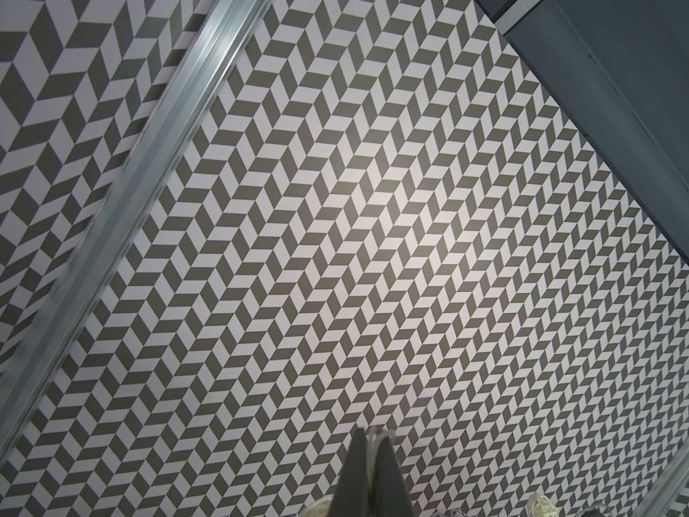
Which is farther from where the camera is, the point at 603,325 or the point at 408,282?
the point at 603,325

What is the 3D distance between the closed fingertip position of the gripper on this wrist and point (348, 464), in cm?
2.1

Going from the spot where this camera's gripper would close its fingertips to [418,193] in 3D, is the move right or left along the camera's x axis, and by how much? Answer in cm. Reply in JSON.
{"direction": "right", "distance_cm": 10.8}

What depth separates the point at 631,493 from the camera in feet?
2.081

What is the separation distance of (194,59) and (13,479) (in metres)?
0.544

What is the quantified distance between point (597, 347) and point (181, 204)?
2.430 feet

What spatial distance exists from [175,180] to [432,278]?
37.9 centimetres

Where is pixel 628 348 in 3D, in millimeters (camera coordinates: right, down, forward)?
(556, 166, 554)

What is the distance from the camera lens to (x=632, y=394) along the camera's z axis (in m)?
0.580

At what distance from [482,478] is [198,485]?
1.649ft

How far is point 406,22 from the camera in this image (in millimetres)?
381

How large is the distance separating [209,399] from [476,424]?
455 mm

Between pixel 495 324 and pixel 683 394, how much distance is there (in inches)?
20.74

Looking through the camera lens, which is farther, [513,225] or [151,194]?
[513,225]

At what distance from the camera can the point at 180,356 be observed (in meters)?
0.396

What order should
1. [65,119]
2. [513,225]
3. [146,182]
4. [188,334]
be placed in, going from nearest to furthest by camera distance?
[65,119] < [146,182] < [188,334] < [513,225]

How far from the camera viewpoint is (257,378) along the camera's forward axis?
42.3 centimetres

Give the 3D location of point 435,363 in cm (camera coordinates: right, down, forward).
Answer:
(15.1, 16.4, 47.7)

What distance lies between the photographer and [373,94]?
0.388 metres

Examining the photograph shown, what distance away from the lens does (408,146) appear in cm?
41.0

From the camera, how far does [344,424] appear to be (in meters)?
0.468

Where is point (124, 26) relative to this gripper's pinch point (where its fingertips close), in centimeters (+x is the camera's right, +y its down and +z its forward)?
(-17.5, -22.4, 14.0)

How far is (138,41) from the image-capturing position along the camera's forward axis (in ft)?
0.832

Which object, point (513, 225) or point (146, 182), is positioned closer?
point (146, 182)

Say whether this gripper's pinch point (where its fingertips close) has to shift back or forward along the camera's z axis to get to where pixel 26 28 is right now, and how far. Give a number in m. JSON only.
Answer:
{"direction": "forward", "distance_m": 0.083}

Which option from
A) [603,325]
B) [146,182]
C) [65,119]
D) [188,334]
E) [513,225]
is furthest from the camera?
[603,325]

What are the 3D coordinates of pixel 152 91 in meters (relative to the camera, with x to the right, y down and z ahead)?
(-0.202, -0.164, 0.309)
